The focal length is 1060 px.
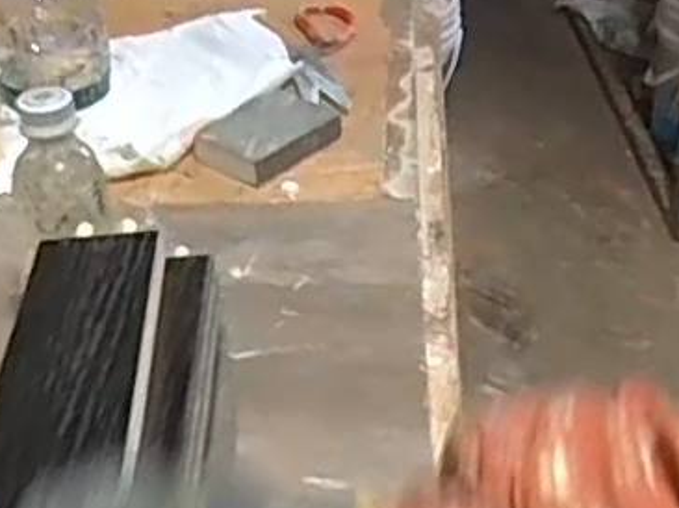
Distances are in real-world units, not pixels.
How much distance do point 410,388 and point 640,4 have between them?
7.902 ft

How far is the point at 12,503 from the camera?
0.341 metres

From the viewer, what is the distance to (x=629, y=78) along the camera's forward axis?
2.597 metres

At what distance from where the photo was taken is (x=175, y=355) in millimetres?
423

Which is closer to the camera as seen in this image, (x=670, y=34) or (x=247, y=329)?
(x=247, y=329)

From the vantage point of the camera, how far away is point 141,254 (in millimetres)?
460

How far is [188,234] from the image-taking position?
0.752 meters

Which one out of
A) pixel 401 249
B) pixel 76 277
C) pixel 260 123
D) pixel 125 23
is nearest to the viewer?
pixel 76 277

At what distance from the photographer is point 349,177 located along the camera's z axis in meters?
0.794

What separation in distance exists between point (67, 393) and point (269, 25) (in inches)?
27.18

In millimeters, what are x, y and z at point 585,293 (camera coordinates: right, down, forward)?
(461, 74, 2048)

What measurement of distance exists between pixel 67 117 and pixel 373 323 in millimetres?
223

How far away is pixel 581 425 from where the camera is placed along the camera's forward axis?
0.900 feet

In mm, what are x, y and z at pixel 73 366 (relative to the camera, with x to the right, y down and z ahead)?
(-101, 42, 397)

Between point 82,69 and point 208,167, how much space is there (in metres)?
0.159

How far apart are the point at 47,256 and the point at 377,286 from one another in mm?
271

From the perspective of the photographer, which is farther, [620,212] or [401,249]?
[620,212]

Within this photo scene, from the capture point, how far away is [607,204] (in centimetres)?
219.3

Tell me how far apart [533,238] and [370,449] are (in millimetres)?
1648

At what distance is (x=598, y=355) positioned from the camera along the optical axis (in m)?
1.906

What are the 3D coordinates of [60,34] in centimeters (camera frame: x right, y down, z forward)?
(-23.0, -18.1, 86.0)

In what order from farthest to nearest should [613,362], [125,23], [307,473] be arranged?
[613,362] → [125,23] → [307,473]

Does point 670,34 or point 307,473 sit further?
point 670,34
